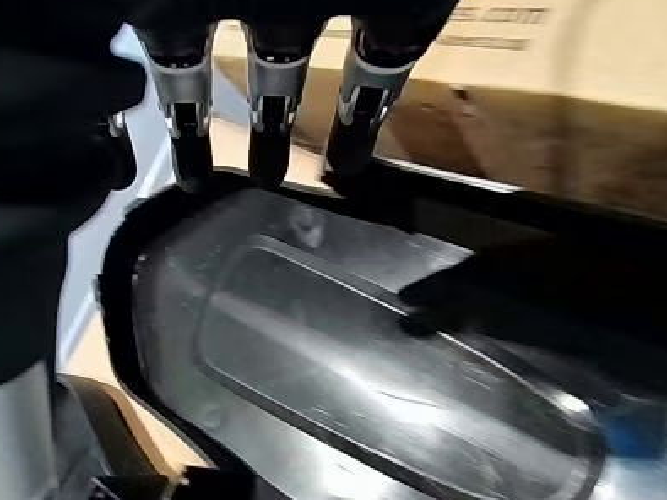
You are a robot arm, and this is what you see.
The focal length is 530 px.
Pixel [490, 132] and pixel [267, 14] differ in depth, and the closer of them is pixel [267, 14].
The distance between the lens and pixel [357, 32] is 113 millimeters.
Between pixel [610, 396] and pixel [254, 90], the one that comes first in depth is pixel [254, 90].
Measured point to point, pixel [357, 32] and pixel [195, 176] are 73 millimeters apart.
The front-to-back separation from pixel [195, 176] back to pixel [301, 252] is 98 millimeters.
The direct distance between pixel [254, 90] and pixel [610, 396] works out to 138 millimeters.
